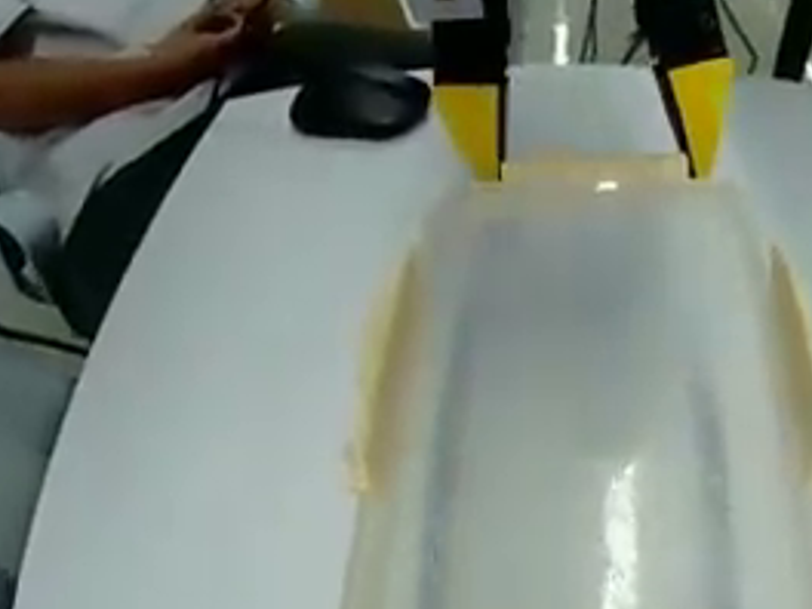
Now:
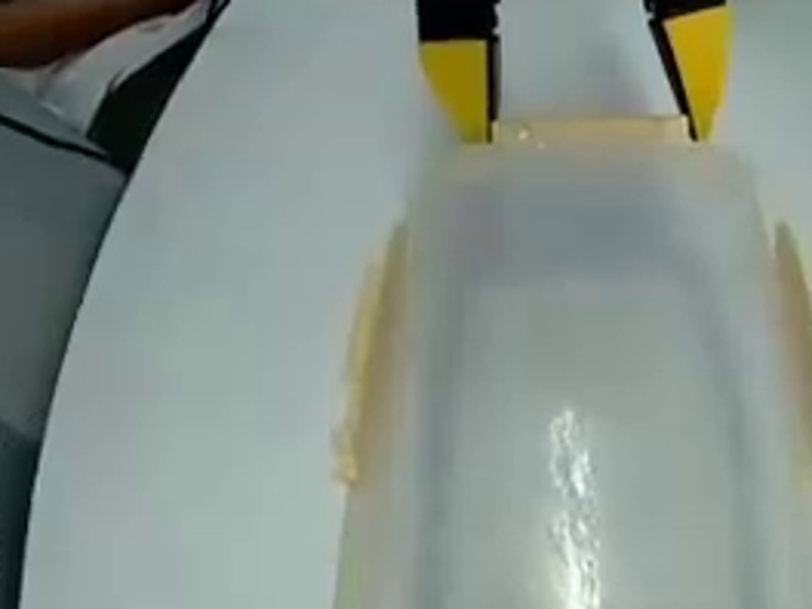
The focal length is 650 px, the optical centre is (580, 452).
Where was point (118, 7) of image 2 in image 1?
[114, 83]
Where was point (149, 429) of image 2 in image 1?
out of view
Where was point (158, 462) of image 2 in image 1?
out of view
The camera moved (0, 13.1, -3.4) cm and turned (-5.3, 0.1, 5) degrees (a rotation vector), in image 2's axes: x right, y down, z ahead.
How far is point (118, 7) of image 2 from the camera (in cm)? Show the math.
Match in image 1: (114, 83)
Lens distortion: too large to triangulate
Depth by eye ≈ 50.1 cm
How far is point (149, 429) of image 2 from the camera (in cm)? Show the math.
Match in image 1: out of view, so can't triangulate
Depth by eye ≈ 22.5 cm
